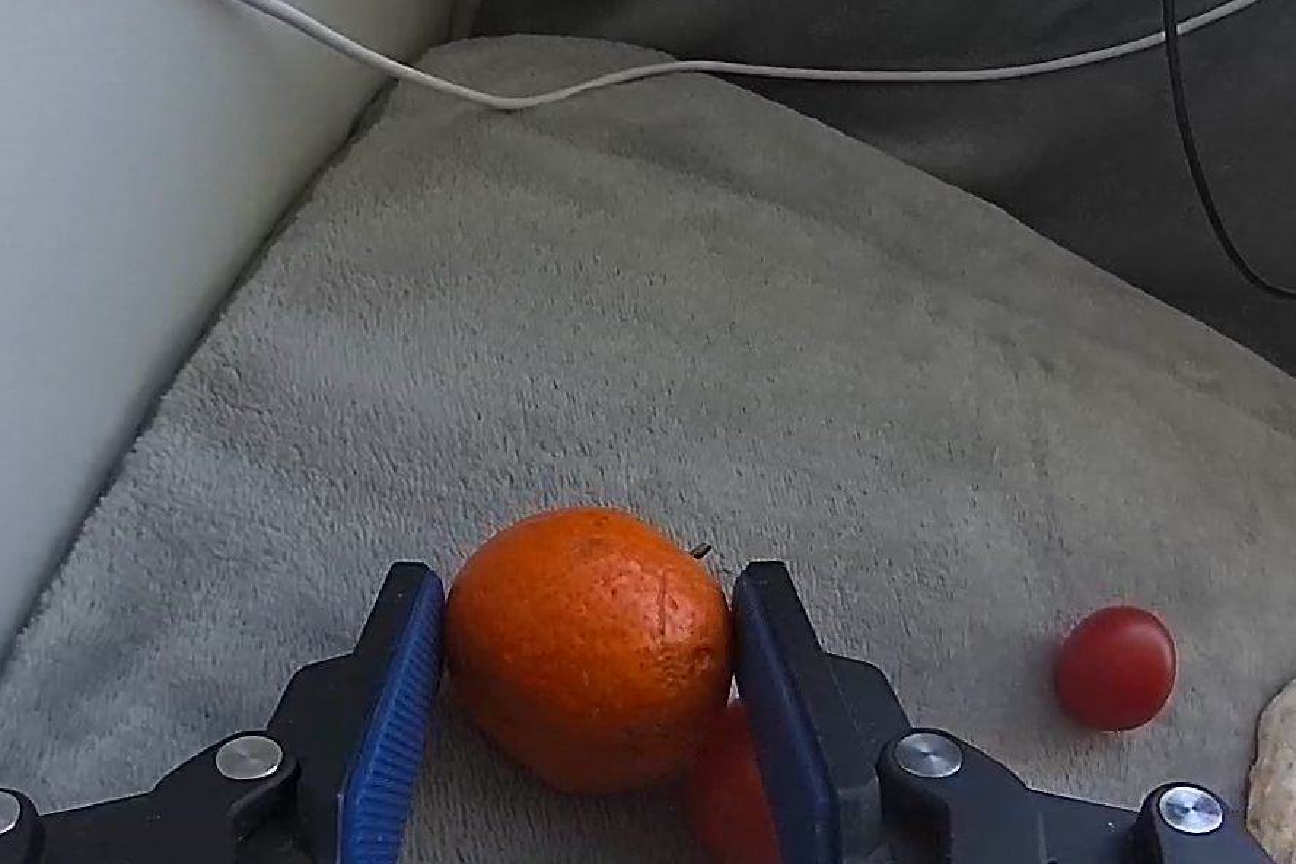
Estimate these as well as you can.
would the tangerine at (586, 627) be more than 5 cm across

No

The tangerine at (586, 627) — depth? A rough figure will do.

10 cm

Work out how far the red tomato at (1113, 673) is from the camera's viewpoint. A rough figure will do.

14 cm

